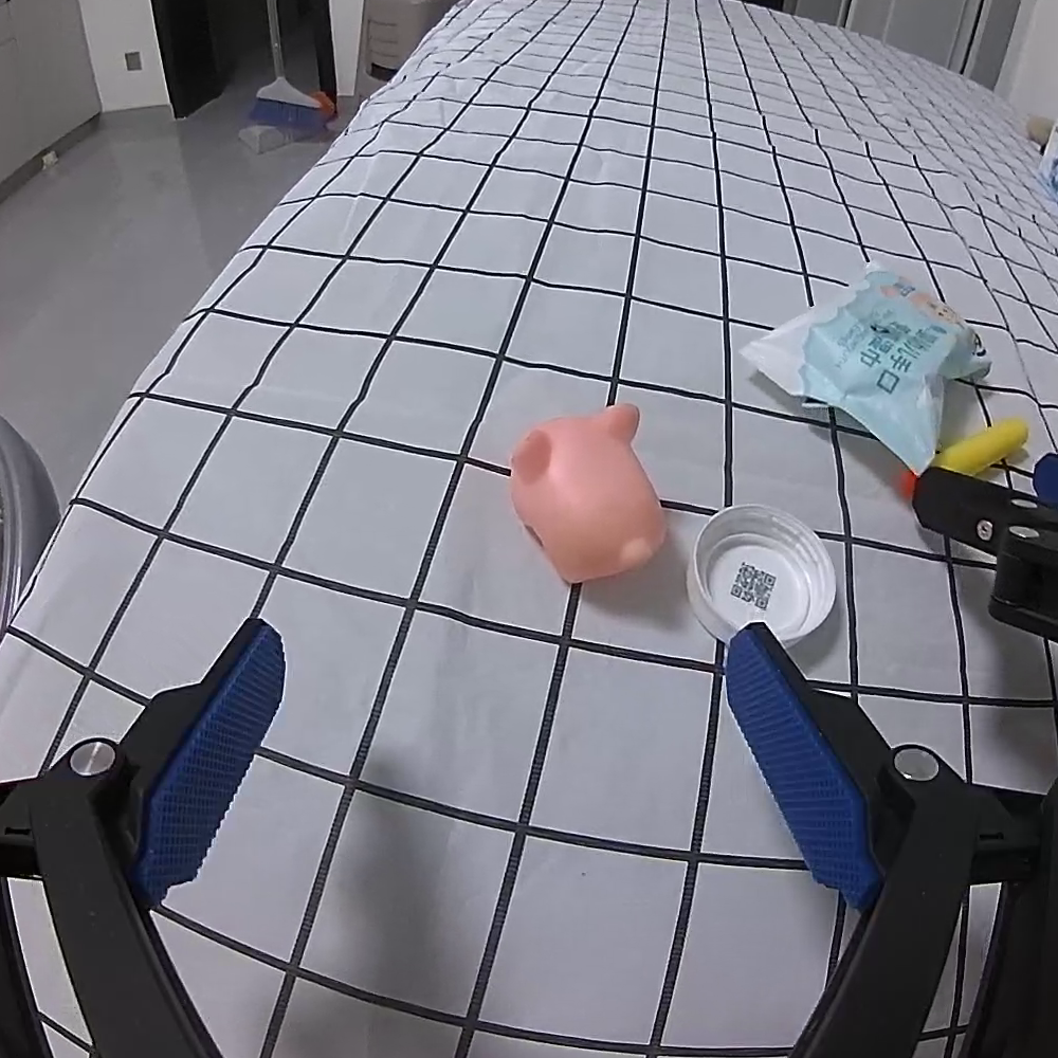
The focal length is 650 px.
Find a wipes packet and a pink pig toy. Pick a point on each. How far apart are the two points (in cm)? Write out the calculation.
Wipes packet: pixel (878, 351), depth ~ 18.7 cm
Pink pig toy: pixel (585, 498), depth ~ 15.0 cm
Difference in the image plane ~ 11.3 cm
Depth difference = 18.7 - 15.0 = 3.7 cm
Total distance = sqrt(difference in the image plane**2 + depth difference**2) = sqrt(11.3**2 + 3.7**2) = 11.9 cm
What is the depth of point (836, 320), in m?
0.200
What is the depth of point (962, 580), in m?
0.163
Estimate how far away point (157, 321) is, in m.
1.401
